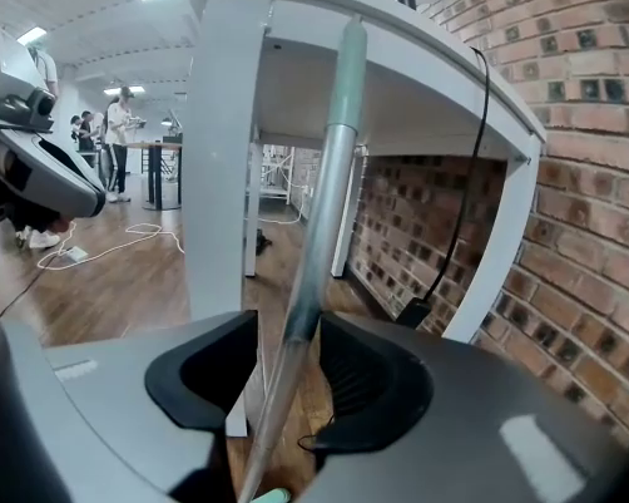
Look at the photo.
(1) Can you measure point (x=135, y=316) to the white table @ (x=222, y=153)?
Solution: 81.8 cm
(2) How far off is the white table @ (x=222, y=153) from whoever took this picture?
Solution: 11.1 cm
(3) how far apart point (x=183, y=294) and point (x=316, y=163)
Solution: 149.7 cm
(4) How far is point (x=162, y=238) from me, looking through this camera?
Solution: 111.9 cm
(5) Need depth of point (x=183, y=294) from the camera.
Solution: 73.2 cm
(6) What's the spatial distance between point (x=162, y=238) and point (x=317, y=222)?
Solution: 150.4 cm
